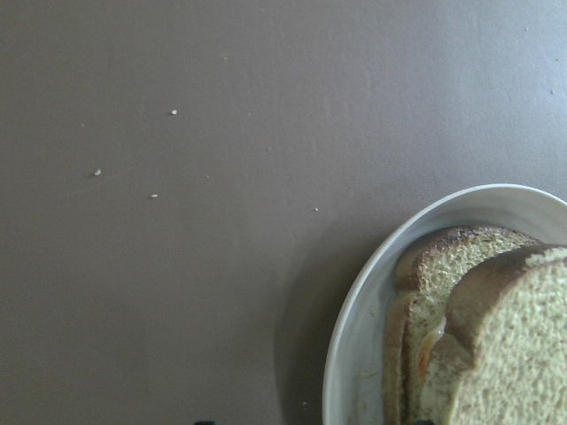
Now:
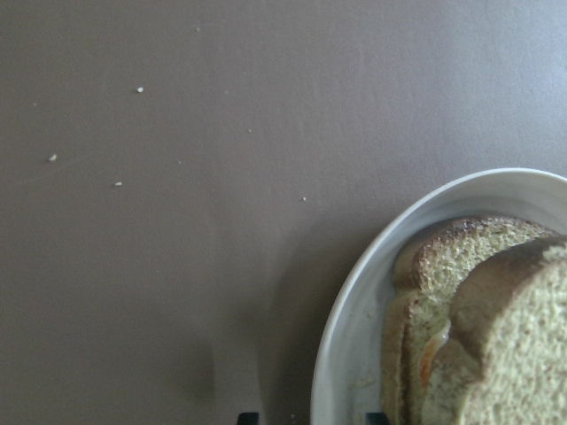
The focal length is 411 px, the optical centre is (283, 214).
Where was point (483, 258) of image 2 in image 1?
[474, 263]
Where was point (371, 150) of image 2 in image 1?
[376, 166]
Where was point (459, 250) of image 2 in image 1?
[453, 256]
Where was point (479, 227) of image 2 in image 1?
[471, 236]
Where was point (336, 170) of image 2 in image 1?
[345, 184]
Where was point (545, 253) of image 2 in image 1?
[527, 260]
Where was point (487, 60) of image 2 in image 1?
[479, 85]
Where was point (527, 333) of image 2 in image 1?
[512, 328]
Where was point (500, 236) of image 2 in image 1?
[490, 244]
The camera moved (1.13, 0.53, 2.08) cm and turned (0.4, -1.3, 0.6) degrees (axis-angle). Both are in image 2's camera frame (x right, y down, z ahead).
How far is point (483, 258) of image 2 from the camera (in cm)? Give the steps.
Same point in image 1: (474, 263)
Lens distortion: small
Without the rotation = (474, 263) rotated by (-0.4, 1.3, -0.6) degrees = (486, 264)
Disparity in y = 264 - 258 = 6 px, too small to triangulate
Depth by eye ≈ 16.9 cm
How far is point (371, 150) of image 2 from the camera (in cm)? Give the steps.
Same point in image 1: (376, 166)
Lens distortion: small
Without the rotation = (376, 166) rotated by (-0.4, 1.3, -0.6) degrees = (385, 168)
Disparity in y = 168 - 150 = 18 px
Pixels from centre = 168 - 214 = -46 px
Depth = (focal length × move down - pixels from centre × move ahead) / disparity = (411 × 0.53 - (-46) × 2.08) / 18 = (217.83 - (-95.68)) / 18 = 313.51 / 18 = 17.4 cm
